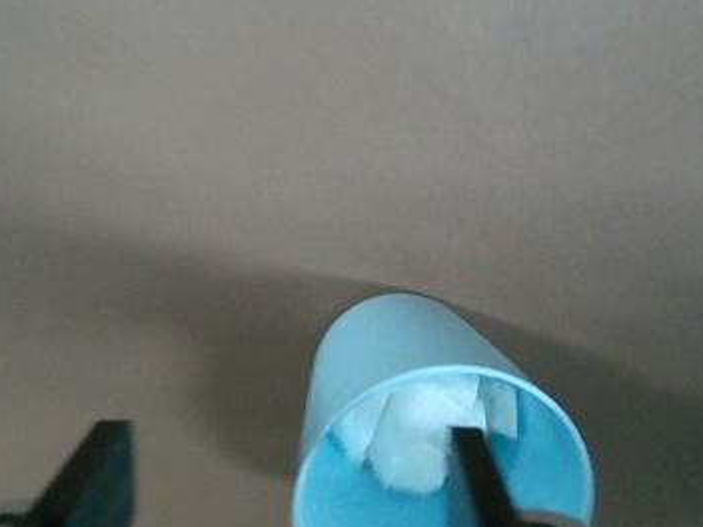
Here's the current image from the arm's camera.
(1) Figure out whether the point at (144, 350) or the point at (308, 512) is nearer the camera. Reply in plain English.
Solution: The point at (308, 512) is closest.
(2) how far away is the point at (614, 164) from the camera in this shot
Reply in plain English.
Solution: Looks like 264mm.
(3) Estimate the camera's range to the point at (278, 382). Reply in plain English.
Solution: Estimated at 279mm.
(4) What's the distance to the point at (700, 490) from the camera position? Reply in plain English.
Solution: 305mm or so.
